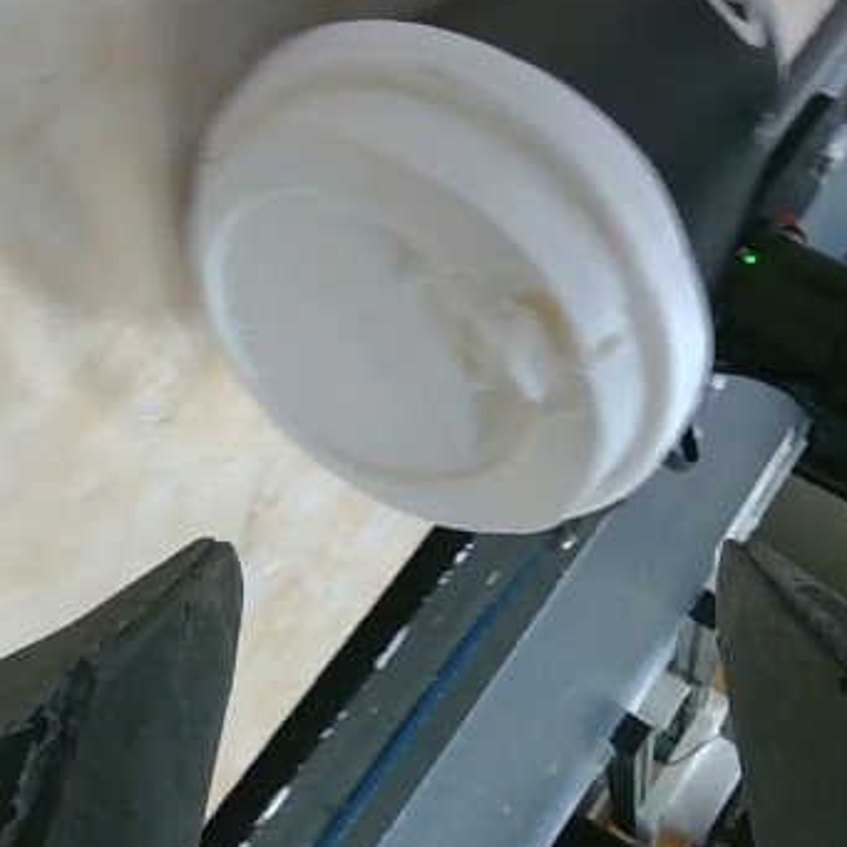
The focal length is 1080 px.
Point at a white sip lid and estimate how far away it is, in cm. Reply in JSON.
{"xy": [453, 291], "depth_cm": 15.2}
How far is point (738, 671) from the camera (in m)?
0.13
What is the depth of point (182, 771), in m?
0.12
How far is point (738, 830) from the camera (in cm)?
112.1
